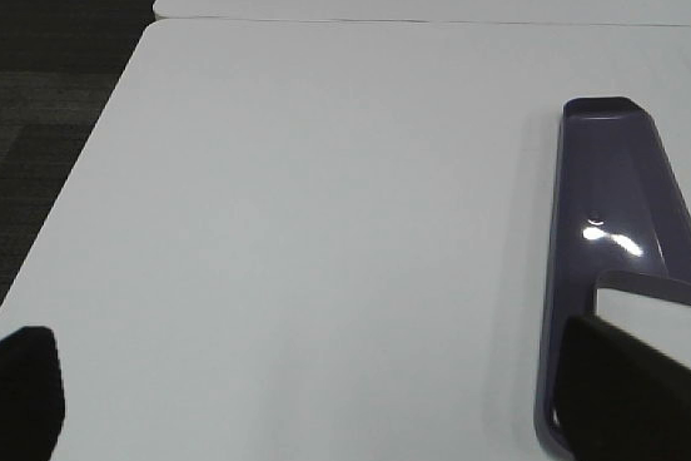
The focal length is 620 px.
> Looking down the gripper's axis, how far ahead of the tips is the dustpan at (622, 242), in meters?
It's 0.298 m.
